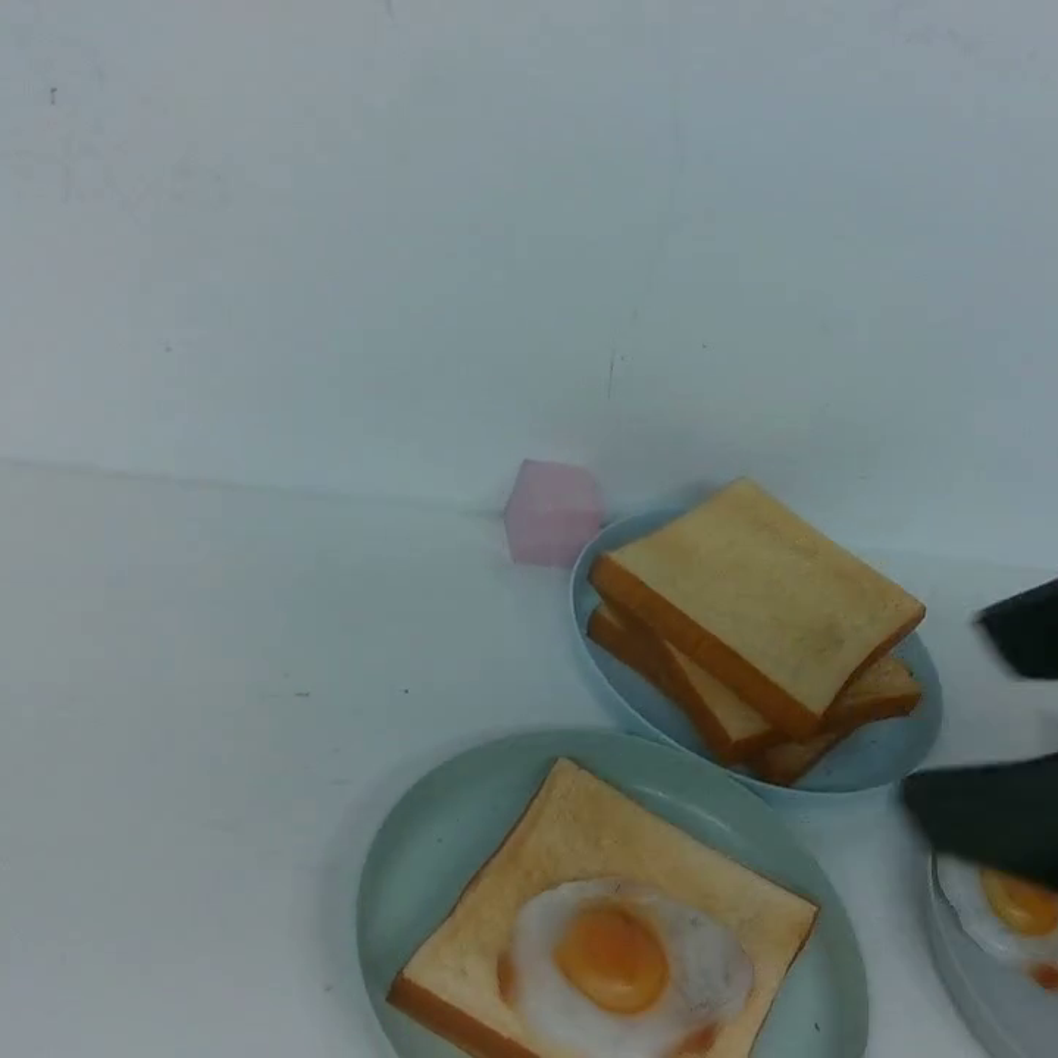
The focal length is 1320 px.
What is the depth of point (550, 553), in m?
0.633
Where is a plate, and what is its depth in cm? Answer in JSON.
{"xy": [453, 817], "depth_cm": 49.7}
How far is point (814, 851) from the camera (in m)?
0.555
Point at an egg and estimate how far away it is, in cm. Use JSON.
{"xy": [623, 967], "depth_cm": 42.1}
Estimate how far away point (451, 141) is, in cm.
52.6
